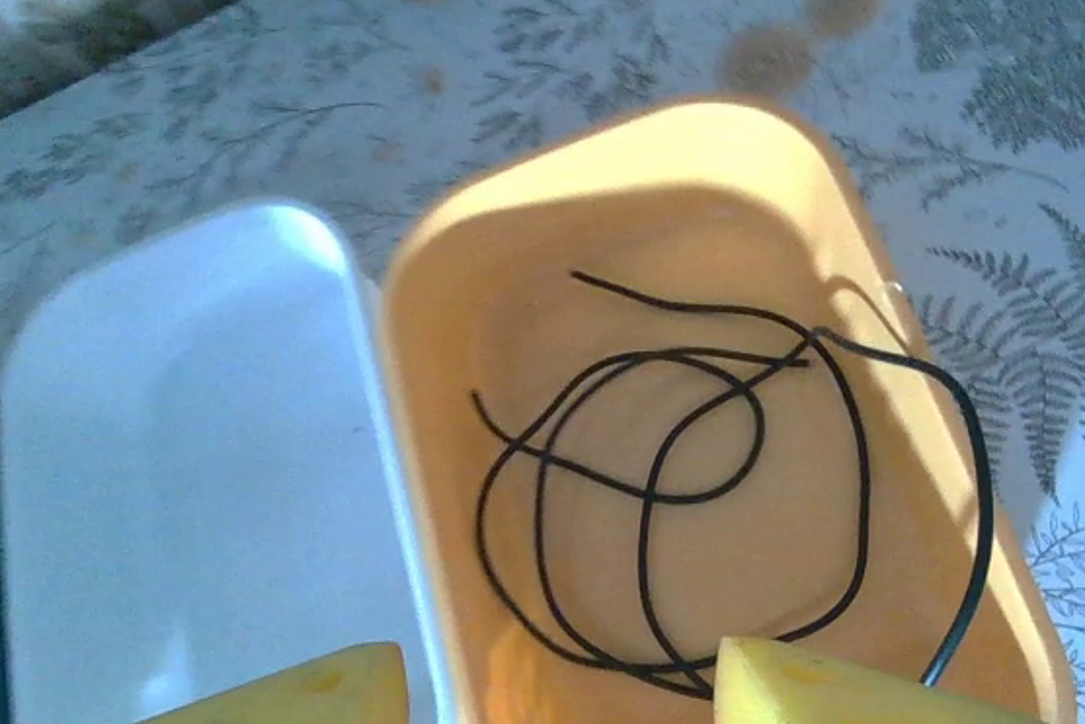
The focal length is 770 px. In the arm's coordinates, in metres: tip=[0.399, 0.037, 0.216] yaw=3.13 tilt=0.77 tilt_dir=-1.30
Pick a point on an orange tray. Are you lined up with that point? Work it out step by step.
Orange tray: at (508, 311)
Where the gripper would land, going straight down: (700, 638)
Error right in the image ~ -0.070 m
Error up in the image ~ 0.132 m
Image right, in the arm's axes = (cos(yaw), sin(yaw)) = (cos(3.13), sin(3.13)) = (-1.000, 0.012)
Image up, in the arm's axes = (-sin(yaw), cos(yaw)) = (-0.012, -1.000)
Move = error right * image right + error up * image up = -0.070 * (-1.000, 0.012) + 0.132 * (-0.012, -1.000) = (0.068, -0.133) m
New position = tip + move = (0.399, 0.037) + (0.068, -0.133) = (0.467, -0.096) m
Distance to move = sqrt(0.068**2 + (-0.133)**2) = 0.149 m
Lined up (within 0.02 m)? 0.149 >= 0.02, so no
